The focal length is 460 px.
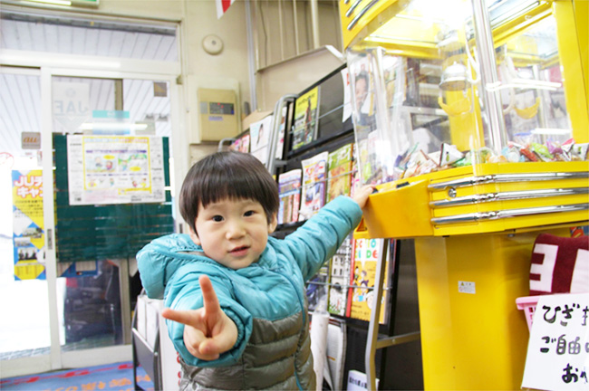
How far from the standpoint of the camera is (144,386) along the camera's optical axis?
112 inches

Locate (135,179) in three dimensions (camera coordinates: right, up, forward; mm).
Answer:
(-1385, 138, 3980)

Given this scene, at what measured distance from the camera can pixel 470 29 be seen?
1175 mm

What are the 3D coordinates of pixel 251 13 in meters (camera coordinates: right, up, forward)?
(-0.41, 1.72, 4.31)

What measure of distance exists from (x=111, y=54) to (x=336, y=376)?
3.54 m

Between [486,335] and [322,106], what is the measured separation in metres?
1.69

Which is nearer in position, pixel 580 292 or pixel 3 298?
pixel 580 292

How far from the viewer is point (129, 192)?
3.96 meters

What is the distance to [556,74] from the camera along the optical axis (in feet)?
4.12

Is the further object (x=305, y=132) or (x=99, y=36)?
(x=99, y=36)

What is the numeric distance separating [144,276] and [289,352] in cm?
37

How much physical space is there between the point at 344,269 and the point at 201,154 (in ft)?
7.71

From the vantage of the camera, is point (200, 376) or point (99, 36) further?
point (99, 36)

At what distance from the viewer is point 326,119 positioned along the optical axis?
2.48 meters

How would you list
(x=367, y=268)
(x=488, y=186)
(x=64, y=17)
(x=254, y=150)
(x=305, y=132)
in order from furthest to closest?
(x=64, y=17) > (x=254, y=150) > (x=305, y=132) > (x=367, y=268) > (x=488, y=186)

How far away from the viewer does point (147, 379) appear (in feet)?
10.1

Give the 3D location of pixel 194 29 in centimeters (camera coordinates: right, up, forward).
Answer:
(-92, 153, 420)

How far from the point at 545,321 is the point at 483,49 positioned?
671mm

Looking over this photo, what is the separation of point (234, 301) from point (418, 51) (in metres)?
0.98

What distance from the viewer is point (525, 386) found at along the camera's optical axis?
3.19 feet

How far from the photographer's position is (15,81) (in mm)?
3771

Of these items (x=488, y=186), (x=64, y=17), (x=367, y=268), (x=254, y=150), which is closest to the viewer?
(x=488, y=186)

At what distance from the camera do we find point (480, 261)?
110cm
